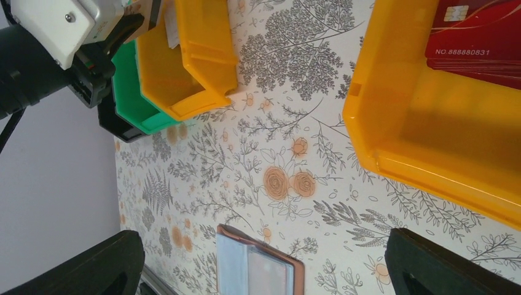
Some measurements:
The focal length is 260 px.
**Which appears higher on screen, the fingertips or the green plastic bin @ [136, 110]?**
the green plastic bin @ [136, 110]

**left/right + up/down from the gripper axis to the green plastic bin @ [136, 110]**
left 23.1 cm / down 6.3 cm

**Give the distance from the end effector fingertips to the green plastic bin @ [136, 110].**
approximately 43.9 cm

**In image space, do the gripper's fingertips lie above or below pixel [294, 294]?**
above

